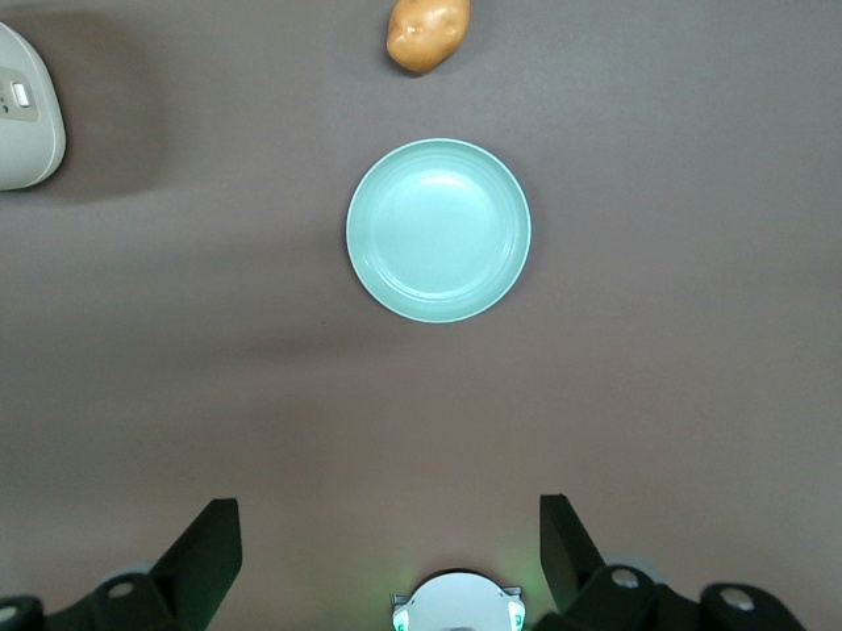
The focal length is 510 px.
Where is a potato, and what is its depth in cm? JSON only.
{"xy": [428, 29], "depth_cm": 45.9}
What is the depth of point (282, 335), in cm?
59.8
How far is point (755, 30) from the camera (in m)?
0.506
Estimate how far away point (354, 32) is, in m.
0.505
